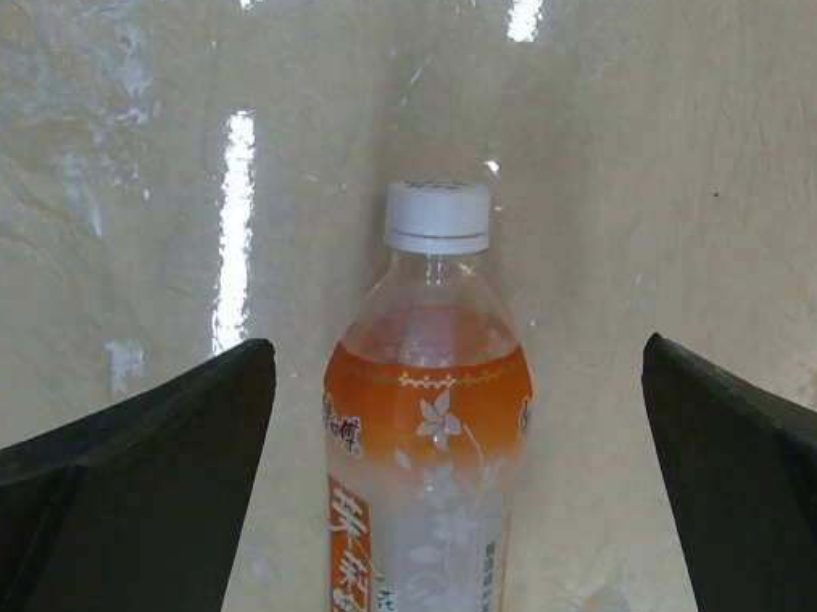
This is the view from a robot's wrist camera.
Prompt: How far back from the lens is the orange bottle at (426, 487)?
[A] 348 mm [B] 173 mm [C] 122 mm [D] 245 mm
Response: [B] 173 mm

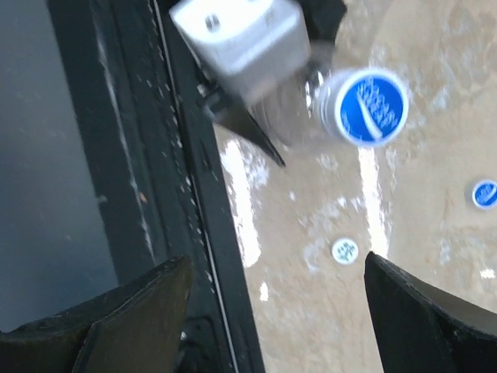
Prompt: How far back from the lens is the black base rail at (122, 178)?
[A] 389 mm [B] 668 mm [C] 132 mm [D] 227 mm
Response: [A] 389 mm

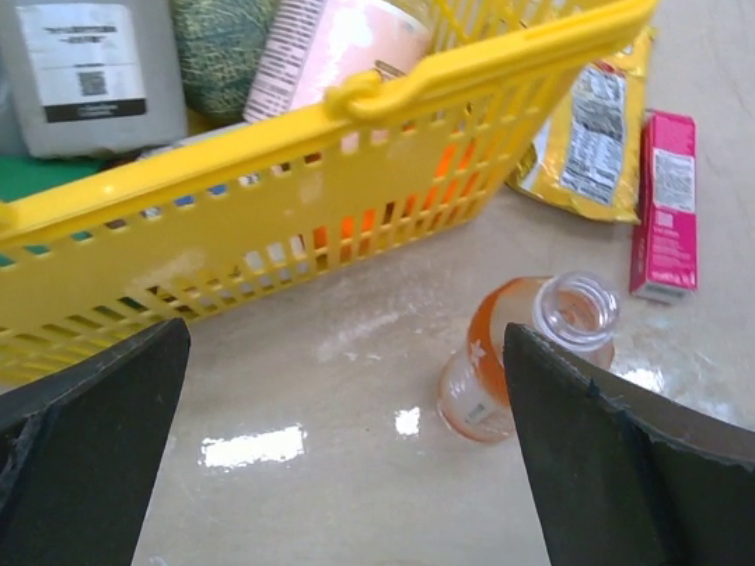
Prompt: How far back from the lens is the green ball at (226, 25)?
[A] 393 mm [B] 802 mm
Response: [A] 393 mm

